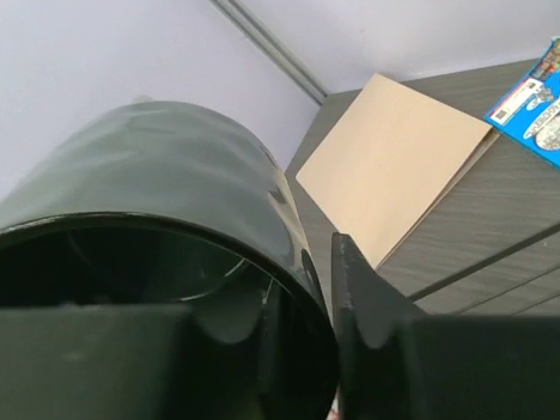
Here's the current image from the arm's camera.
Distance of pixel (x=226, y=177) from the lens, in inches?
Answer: 4.2 in
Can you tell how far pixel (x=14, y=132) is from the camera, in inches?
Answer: 26.5 in
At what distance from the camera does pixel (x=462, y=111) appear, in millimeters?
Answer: 618 mm
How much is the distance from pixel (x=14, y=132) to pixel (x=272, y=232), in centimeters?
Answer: 69.0 cm
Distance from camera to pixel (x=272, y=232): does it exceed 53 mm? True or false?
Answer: true
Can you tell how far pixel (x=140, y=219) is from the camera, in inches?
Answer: 3.2 in
